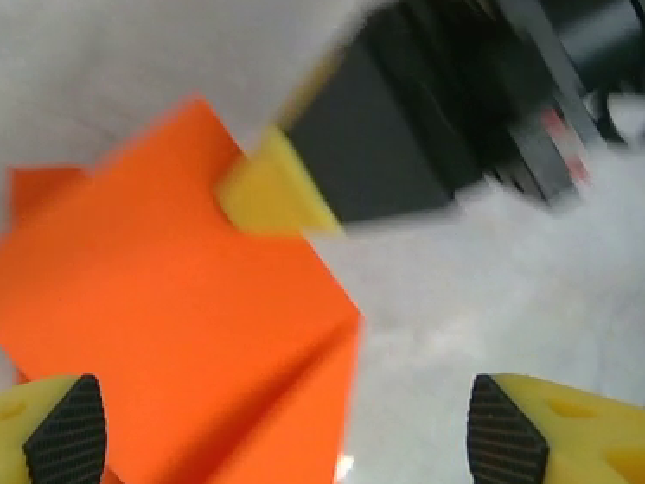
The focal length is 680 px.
What is the remaining forward travel for the fingers to reach the orange paper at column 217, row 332 (cm)? Leave out the unit.
10.4
In which direction and by how much should the end effector translate sideways to align with the orange paper (cm)? Leave out the unit. Use signs: + is right.
-2.1
